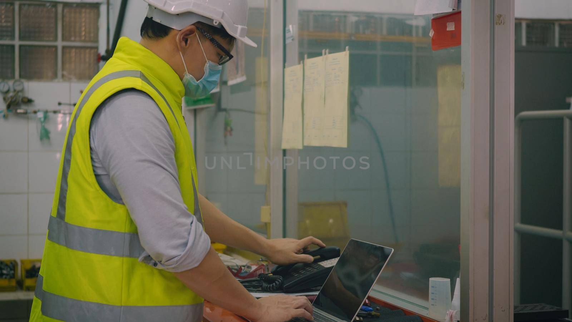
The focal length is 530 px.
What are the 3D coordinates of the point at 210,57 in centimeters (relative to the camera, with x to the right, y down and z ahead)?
(-17, -23, 118)

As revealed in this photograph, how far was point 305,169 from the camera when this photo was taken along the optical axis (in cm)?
197

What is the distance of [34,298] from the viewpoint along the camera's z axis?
3.75 feet

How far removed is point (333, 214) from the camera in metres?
1.83

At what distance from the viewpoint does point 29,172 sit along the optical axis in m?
4.32

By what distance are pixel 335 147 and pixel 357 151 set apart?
0.11 m

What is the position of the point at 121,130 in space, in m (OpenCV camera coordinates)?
(-0.30, -0.05, 0.95)

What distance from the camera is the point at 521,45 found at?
2852mm

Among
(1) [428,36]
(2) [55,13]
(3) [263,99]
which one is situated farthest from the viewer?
(2) [55,13]

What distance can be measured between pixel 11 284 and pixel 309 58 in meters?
3.40

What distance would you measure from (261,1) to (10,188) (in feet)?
10.2

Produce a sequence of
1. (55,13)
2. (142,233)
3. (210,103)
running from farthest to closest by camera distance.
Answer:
(55,13) → (210,103) → (142,233)

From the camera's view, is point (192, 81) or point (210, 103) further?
point (210, 103)

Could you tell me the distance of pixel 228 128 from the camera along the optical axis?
268 cm

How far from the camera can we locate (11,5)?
436 centimetres

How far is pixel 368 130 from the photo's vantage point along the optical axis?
1.63m

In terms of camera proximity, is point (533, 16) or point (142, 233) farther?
point (533, 16)

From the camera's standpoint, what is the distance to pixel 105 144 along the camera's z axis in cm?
96

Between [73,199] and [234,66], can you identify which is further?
[234,66]

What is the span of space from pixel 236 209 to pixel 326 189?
0.89m

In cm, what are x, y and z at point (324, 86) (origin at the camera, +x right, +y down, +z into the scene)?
(13, -25, 179)

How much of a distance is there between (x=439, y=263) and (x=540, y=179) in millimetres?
1722

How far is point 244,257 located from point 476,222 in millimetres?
1520
